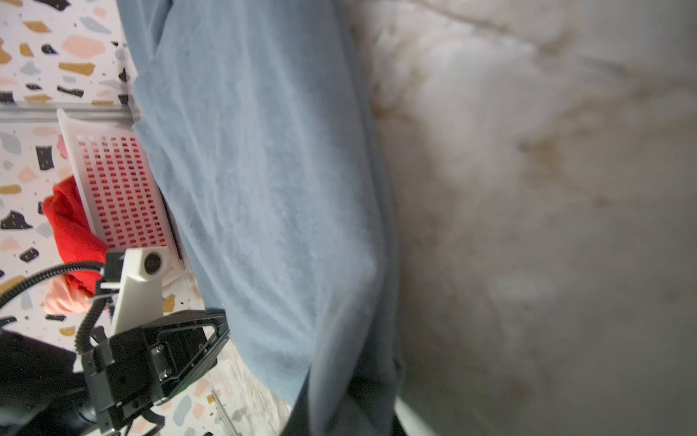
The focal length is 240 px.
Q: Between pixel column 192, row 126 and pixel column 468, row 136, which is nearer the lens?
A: It looks like pixel column 468, row 136 is nearer.
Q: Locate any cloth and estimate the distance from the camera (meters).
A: column 271, row 189, 0.076 meters
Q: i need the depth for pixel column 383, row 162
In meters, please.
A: Somewhere near 0.063 meters.
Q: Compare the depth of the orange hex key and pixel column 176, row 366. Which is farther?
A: I can't answer that: there isn't an orange hex key in the photo.
